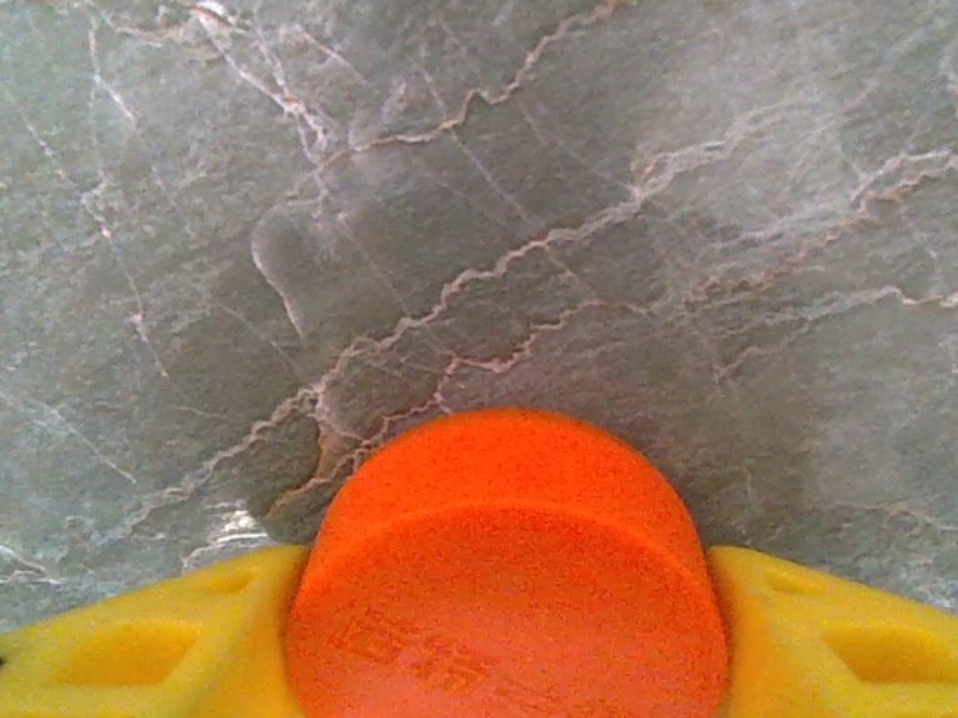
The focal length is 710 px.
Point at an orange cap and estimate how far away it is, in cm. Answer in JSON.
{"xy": [508, 597], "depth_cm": 7.3}
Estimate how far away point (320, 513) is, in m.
0.095
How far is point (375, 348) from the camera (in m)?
0.085
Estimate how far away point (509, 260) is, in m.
0.080
